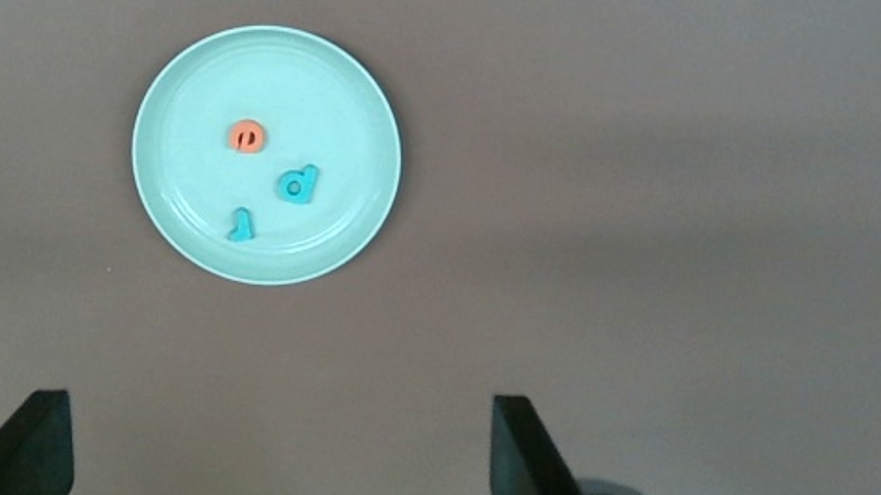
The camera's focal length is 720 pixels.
Operator: Quick check: the pale green plate wider than 40 cm? True or false?
Robot: False.
